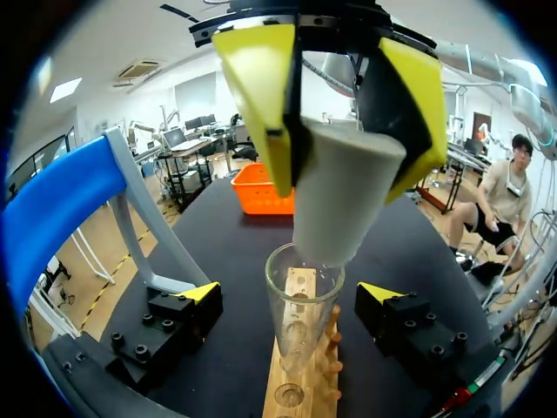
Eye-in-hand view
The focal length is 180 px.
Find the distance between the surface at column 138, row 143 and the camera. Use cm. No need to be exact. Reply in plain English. The estimated depth of the surface at column 138, row 143 from the camera is 341 centimeters.
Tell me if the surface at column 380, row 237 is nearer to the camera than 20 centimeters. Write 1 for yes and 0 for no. 0
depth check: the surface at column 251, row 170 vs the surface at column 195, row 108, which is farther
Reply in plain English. Given the surface at column 251, row 170 and the surface at column 195, row 108, the farther one from the lens is the surface at column 195, row 108.
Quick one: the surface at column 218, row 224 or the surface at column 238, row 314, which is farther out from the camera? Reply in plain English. As for the surface at column 238, row 314 and the surface at column 218, row 224, the farther away is the surface at column 218, row 224.
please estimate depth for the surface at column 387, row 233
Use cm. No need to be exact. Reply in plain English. In camera coordinates, the surface at column 387, row 233 has a depth of 37 centimeters.
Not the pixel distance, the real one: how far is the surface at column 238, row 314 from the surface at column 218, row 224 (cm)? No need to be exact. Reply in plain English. From the surface at column 238, row 314 to the surface at column 218, row 224 it is 25 centimeters.
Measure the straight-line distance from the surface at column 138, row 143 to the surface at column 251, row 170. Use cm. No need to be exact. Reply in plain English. From the surface at column 138, row 143 to the surface at column 251, row 170 it is 515 centimeters.
